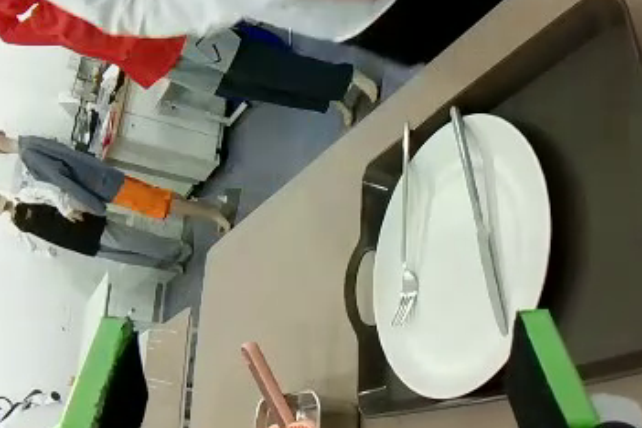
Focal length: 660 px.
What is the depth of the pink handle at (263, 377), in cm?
77.2
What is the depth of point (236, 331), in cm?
110.8
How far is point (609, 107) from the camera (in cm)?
48.0
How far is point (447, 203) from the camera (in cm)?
62.3
